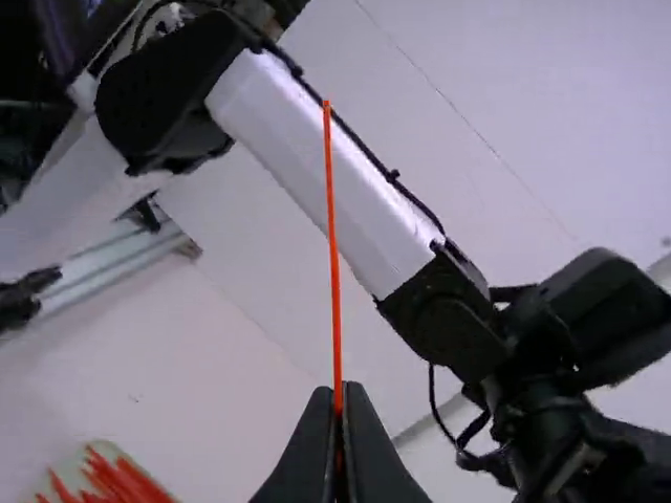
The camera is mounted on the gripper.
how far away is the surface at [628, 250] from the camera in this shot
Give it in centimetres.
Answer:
75.6 cm
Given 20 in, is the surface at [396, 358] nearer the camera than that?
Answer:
Nope
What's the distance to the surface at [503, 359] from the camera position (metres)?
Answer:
0.245 m
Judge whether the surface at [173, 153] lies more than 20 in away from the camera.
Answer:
Nope
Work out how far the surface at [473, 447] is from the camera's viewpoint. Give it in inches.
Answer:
31.1 in
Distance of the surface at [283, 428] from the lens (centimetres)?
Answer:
77.5 cm
